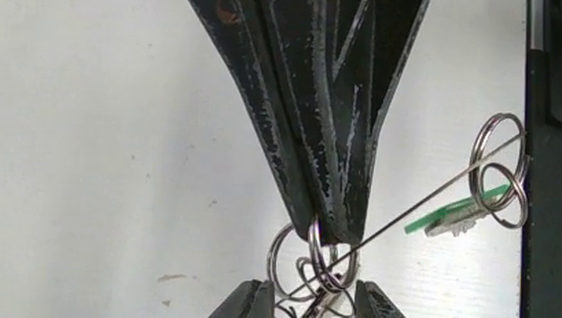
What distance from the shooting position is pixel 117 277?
1.251ft

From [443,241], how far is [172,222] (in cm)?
18.3

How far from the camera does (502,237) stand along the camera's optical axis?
40.5 cm

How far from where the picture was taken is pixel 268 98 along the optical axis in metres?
0.12

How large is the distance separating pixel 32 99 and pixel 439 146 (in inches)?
11.16

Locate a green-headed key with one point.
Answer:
[456,214]

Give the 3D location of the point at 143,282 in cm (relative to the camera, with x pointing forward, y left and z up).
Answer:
(38.1, 8.7, -7.9)

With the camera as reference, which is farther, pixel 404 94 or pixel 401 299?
pixel 404 94

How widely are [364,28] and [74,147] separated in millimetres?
309

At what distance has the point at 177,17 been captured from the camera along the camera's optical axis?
45.1 centimetres

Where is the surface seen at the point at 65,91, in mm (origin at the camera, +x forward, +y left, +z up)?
(425, 147, 45)

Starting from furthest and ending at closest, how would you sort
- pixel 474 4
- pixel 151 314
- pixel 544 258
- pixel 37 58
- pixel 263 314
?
pixel 474 4 → pixel 37 58 → pixel 544 258 → pixel 151 314 → pixel 263 314

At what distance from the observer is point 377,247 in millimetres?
397

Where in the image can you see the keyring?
(319, 276)

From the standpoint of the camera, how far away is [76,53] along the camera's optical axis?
43.5 cm

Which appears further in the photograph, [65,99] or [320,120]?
[65,99]

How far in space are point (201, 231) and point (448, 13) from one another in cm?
25.2

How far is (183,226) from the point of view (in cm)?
39.5

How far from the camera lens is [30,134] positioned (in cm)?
41.2
